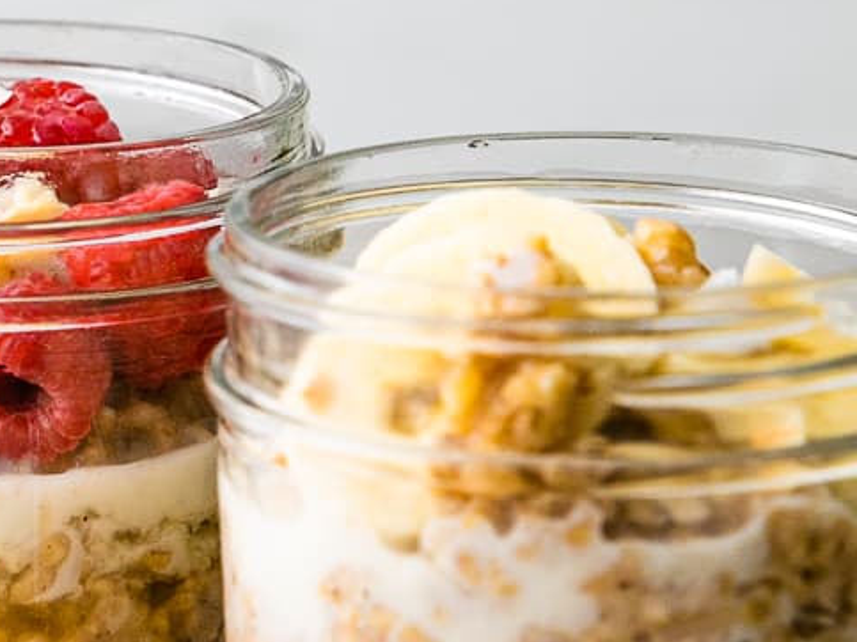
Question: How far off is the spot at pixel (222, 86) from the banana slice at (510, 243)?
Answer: 11.0 centimetres

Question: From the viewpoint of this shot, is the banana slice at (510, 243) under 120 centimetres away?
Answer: yes

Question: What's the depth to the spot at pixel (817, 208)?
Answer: 61.1 centimetres

